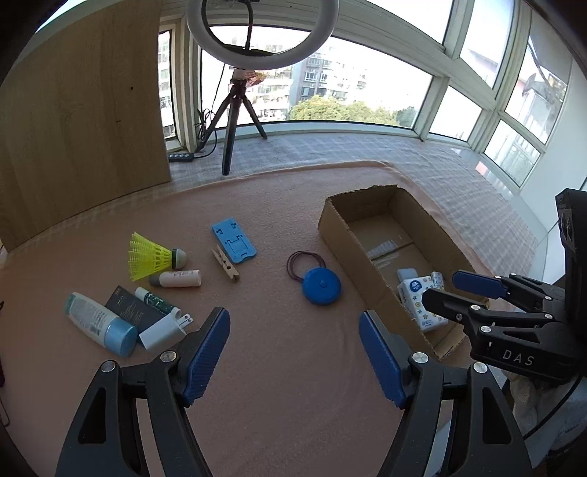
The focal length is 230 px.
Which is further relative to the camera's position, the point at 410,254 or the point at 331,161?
the point at 331,161

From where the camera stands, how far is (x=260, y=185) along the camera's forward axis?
40.6cm

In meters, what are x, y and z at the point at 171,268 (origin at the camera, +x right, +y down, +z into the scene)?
(-0.165, 0.024, 0.269)

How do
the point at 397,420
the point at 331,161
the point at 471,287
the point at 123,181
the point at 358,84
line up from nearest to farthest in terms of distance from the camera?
the point at 471,287, the point at 397,420, the point at 123,181, the point at 331,161, the point at 358,84

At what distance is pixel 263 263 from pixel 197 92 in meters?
0.404

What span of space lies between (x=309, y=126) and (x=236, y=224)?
0.440 metres

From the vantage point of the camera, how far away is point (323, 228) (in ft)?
1.091

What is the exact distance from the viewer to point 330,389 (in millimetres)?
215

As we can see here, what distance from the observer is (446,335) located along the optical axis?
26.1cm

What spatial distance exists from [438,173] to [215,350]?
791 mm

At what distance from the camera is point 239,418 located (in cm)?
18.3

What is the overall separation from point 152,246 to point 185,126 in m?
0.325

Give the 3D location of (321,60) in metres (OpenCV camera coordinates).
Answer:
(0.074, -0.530, 0.460)

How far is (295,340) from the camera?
246mm

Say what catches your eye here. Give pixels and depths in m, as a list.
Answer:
- round blue case (322, 285): 0.280 m
- box (343, 235): 0.285 m

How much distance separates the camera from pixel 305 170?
45.8cm

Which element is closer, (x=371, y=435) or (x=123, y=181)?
(x=371, y=435)

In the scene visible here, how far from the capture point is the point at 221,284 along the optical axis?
10.85 inches
